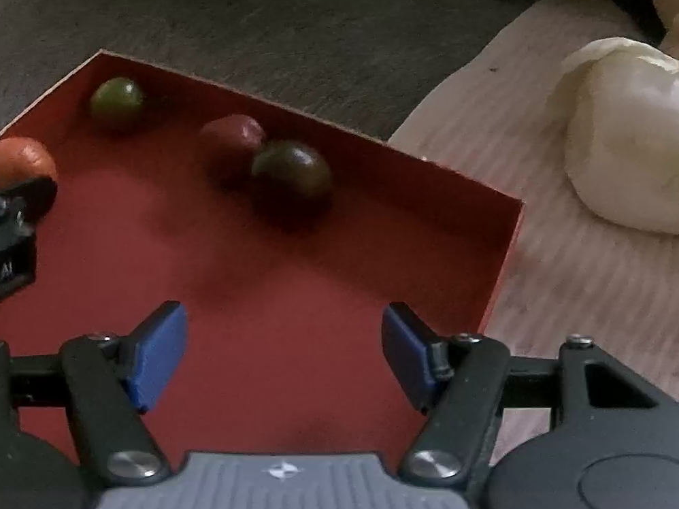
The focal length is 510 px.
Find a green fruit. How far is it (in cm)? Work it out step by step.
Position in the image: (118, 100)
Endpoints: (105, 128), (130, 79)
Span in pixels = √((130 - 105)² + (128 - 79)²) = 55 px
Real span ≈ 2.9 cm
Depth = focal length × real span / span in pixels = 510 × 2.9 / 55 = 26.9 cm
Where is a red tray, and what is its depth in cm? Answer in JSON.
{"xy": [284, 367], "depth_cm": 18.4}
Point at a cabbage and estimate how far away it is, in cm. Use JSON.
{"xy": [662, 152], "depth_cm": 17.8}
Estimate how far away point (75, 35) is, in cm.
34.2
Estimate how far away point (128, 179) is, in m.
0.250
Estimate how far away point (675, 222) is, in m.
0.191
